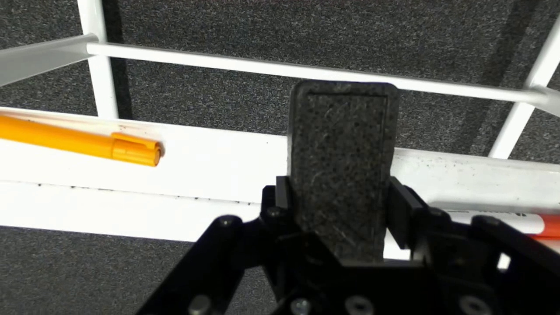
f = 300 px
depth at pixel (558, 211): 25 centimeters
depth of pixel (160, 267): 139 centimeters
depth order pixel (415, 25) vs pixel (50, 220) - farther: Pixel (415, 25)
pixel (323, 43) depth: 93 centimeters
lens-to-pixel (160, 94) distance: 100 centimeters
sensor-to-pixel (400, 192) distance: 14 centimeters
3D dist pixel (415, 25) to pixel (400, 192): 94 centimeters
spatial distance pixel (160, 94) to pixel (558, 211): 101 centimeters
